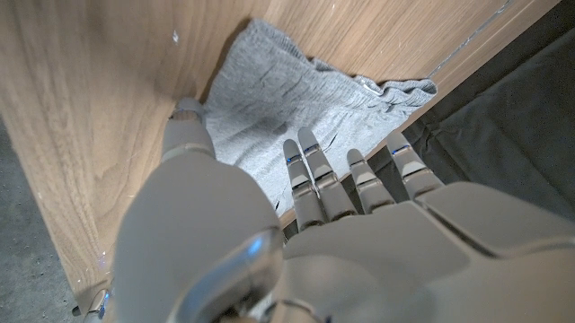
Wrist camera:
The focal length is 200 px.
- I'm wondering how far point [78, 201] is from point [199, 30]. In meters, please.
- Around 0.162 m
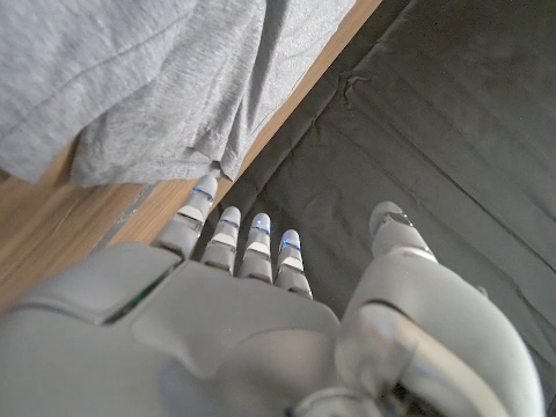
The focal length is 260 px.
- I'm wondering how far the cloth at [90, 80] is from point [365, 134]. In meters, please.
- Around 0.525 m
